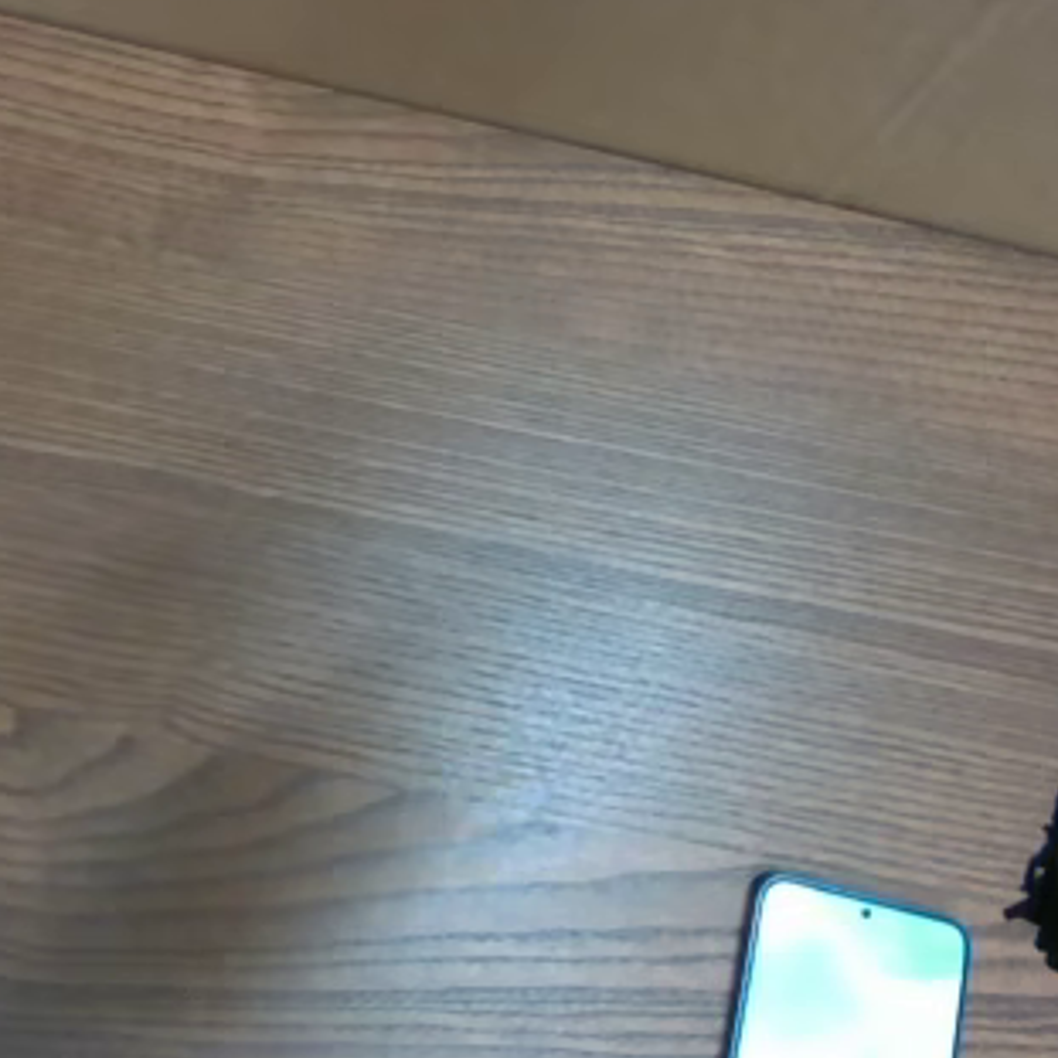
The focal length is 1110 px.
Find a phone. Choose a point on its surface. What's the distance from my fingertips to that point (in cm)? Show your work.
Where the fingertips would meet: at (434, 843), depth ≈ 9.5 cm
Phone: at (855, 961), depth ≈ 37.2 cm
Ahead = object depth - fingertip depth = 37.2 - 9.5 = 27.7 cm
Right of the fingertips ≈ 14.0 cm
Down from the fingertips ≈ 13.9 cm
Distance = √(ahead² + right² + down²) = √(27.7² + 14.0² + 13.9²) = 34.0 cm
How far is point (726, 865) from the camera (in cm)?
38.3
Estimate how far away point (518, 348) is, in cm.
42.1
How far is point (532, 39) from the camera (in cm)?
39.1
